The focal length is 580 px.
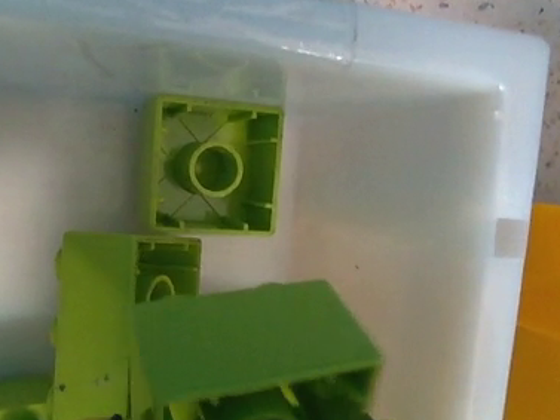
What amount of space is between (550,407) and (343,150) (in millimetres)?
76

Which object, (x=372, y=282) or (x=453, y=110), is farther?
(x=372, y=282)

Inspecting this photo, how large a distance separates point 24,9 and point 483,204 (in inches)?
3.14

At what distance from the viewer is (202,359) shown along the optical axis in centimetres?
8.8

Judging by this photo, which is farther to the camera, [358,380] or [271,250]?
[271,250]

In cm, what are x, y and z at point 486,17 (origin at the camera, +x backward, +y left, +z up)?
(-19.7, -6.7, 6.3)

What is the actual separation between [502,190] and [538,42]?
0.086 feet

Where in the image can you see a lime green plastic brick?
(257, 346)

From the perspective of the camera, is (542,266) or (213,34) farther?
(542,266)

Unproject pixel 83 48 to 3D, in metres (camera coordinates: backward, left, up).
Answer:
(-0.087, 0.030, 0.025)

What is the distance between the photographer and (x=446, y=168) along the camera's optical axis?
111 millimetres

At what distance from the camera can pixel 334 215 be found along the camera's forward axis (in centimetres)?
15.0

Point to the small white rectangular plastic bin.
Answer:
[204,6]

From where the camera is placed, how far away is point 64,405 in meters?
0.129

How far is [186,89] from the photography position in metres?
0.126

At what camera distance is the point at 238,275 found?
168mm

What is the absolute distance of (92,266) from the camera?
12.7 centimetres

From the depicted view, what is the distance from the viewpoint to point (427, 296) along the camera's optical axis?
0.377ft

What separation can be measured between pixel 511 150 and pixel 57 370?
0.107 meters
